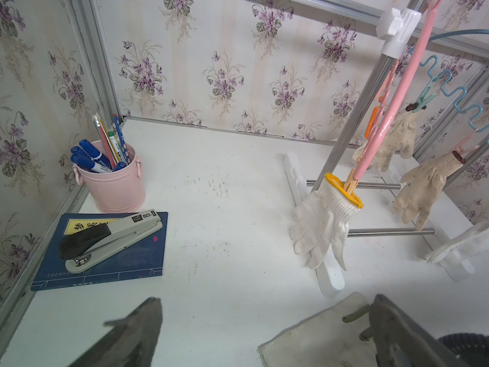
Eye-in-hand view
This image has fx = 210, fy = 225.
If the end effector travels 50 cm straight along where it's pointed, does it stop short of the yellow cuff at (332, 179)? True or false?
False.
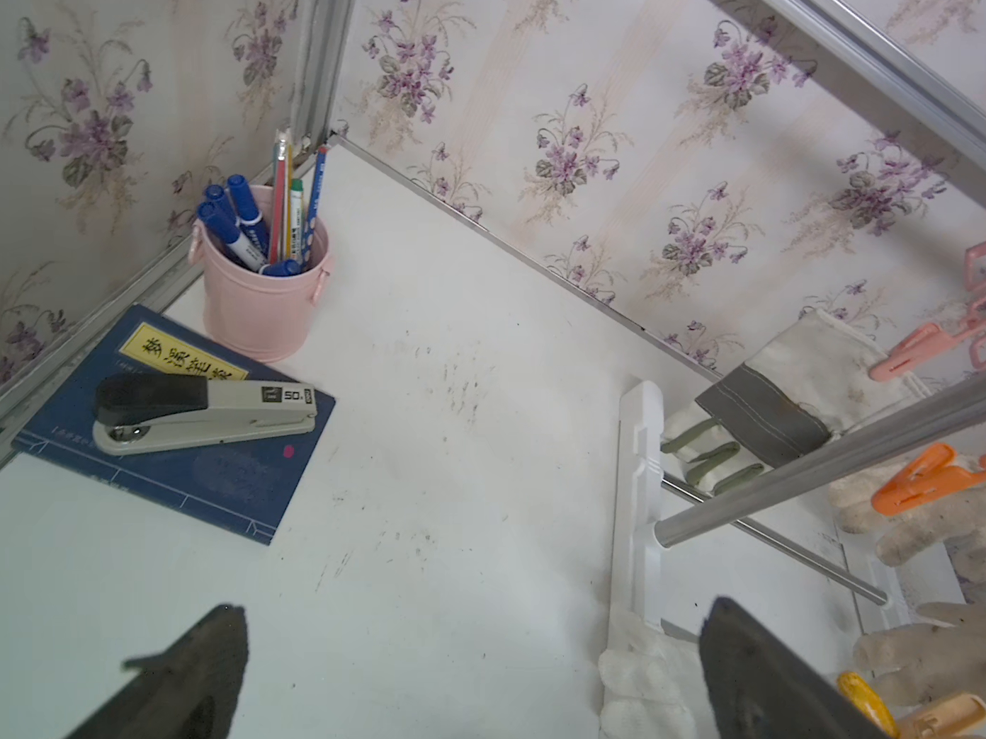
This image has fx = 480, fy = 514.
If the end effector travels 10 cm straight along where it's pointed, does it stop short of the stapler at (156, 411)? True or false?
True.
